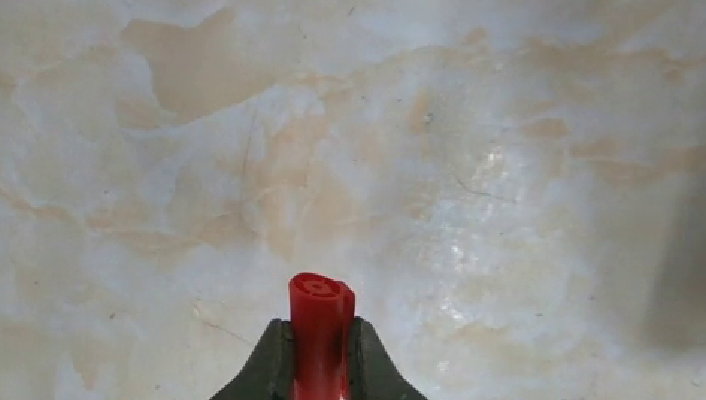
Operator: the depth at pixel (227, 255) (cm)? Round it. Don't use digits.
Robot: twenty centimetres
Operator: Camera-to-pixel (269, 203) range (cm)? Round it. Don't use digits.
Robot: twenty centimetres
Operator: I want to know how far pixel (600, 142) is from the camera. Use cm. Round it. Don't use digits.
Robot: twenty centimetres
